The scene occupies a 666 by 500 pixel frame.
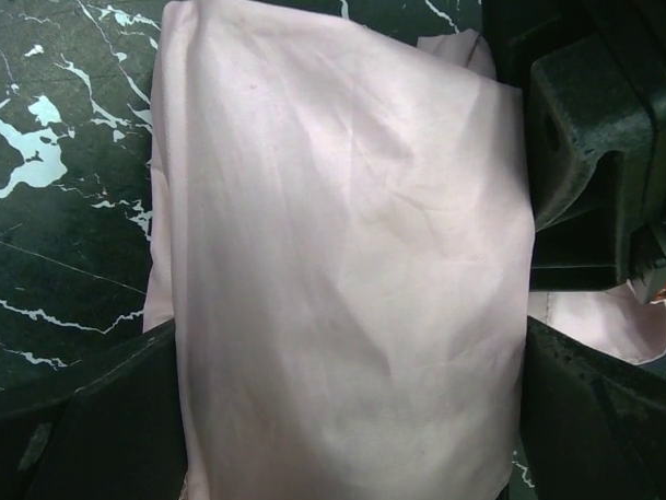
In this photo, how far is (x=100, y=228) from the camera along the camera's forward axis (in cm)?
14.6

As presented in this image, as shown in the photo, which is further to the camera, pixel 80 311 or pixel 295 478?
pixel 80 311

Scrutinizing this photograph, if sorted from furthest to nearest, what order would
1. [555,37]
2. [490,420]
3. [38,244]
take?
[38,244] → [490,420] → [555,37]

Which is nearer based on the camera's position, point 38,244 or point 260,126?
point 260,126

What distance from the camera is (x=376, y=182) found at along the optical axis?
94 millimetres

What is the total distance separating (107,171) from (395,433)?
0.362 feet

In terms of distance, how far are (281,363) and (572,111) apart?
73 millimetres

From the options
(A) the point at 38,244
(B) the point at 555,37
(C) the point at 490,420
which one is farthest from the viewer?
(A) the point at 38,244

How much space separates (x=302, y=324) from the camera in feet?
0.322

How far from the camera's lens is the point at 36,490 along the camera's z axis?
6.9cm

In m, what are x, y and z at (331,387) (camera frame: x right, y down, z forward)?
(0.000, 0.029, 0.099)

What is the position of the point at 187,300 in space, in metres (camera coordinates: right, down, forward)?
(-0.033, 0.012, 0.110)

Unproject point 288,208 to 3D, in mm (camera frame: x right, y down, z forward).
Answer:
(-9, -8, 96)

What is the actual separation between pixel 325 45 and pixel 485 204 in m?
0.046

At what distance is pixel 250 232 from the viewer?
0.322ft

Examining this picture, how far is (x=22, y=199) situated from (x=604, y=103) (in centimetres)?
14.4

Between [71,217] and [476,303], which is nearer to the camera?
[476,303]

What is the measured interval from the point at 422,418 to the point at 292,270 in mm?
44

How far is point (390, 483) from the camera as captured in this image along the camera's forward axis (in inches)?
4.05

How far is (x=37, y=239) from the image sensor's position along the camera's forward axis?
139 mm

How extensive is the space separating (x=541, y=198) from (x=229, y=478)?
3.87 inches

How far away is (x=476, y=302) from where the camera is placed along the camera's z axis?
10.2 cm

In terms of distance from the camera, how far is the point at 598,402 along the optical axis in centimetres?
8.3
